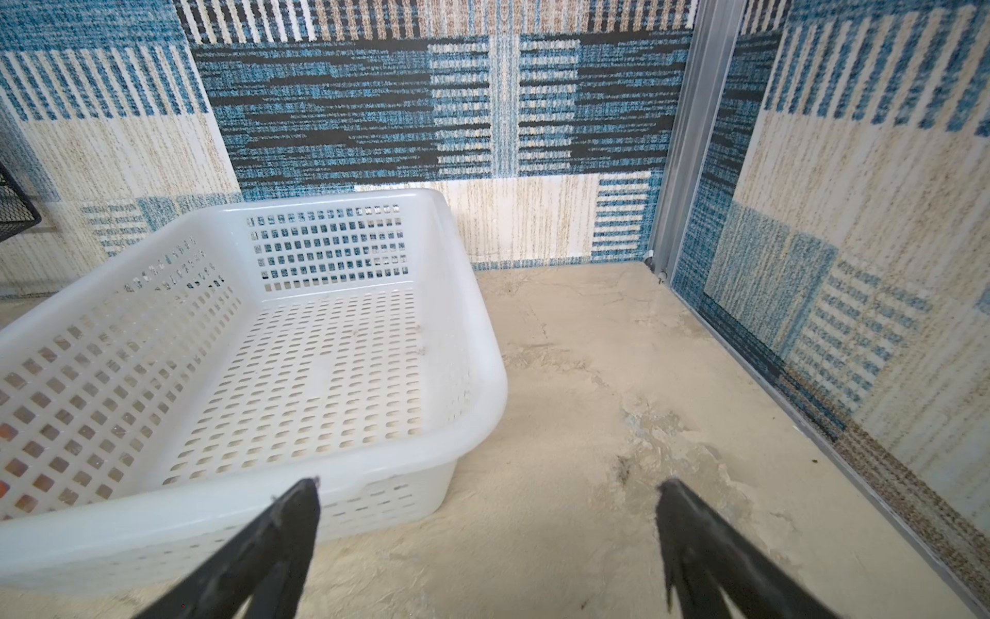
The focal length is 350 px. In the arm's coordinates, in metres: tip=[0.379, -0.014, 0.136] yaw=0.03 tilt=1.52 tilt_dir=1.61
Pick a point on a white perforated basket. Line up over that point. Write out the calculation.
White perforated basket: at (481, 342)
Where the gripper would land: below the image
Gap right in the image ≈ -0.008 m
Gap up in the image ≈ 0.100 m
Image right, in the arm's axes = (cos(yaw), sin(yaw)) = (cos(0.03), sin(0.03)) = (1.000, 0.030)
Image up, in the arm's axes = (-sin(yaw), cos(yaw)) = (-0.030, 1.000)
Move = gap right × image right + gap up × image up = -0.008 × (1.000, 0.030) + 0.100 × (-0.030, 1.000) = (-0.011, 0.100) m
Goal = tip + move = (0.379, -0.014) + (-0.011, 0.100) = (0.368, 0.086) m
Length of the move = √((-0.011)² + 0.100²) = 0.101 m
Lined up to begin with (within 0.02 m)? 0.101 ≥ 0.02, so no
